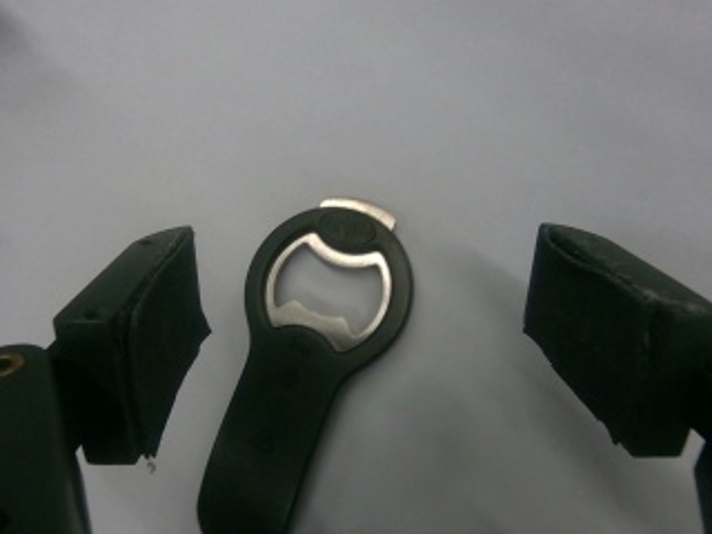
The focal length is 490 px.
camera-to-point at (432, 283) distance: 12.8 cm
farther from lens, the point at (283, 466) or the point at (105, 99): The point at (105, 99)
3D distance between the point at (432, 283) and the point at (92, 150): 12.9 cm
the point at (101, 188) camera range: 16.3 cm
